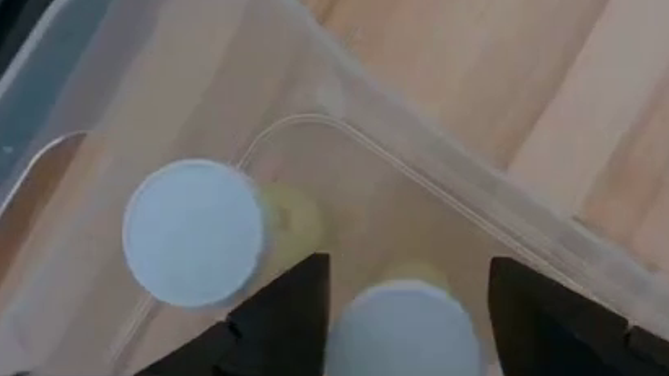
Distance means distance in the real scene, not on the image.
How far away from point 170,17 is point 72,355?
106mm

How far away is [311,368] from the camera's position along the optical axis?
87 millimetres

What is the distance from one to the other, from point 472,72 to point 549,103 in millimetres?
23

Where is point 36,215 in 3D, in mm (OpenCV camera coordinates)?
(-90, 8, 166)

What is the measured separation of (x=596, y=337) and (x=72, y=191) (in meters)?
0.150

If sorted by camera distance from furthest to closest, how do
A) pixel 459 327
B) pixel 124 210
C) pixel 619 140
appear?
1. pixel 124 210
2. pixel 619 140
3. pixel 459 327

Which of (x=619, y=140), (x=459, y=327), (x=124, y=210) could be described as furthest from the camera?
(x=124, y=210)

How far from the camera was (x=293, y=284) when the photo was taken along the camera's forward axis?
90 mm

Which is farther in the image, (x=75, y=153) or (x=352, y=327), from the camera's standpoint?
(x=75, y=153)

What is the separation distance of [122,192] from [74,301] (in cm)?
3.6

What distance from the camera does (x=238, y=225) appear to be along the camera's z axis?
90 millimetres

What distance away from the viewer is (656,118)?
0.136 metres

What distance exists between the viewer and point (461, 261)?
0.145 metres

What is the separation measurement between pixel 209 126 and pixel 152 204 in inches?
2.68

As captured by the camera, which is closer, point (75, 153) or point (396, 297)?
point (396, 297)

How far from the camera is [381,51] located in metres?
0.149

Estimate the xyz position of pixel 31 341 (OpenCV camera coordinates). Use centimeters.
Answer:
(-9.2, 4.7, 16.5)

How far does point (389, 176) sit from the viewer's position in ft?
0.487

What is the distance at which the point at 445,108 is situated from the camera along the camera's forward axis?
14.6 cm

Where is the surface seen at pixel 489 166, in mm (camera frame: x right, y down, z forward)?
(43, -6, 144)

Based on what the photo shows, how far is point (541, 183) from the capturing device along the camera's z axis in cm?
14.1

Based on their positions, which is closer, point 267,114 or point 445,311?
point 445,311

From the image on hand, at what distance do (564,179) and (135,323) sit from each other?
5.13 inches
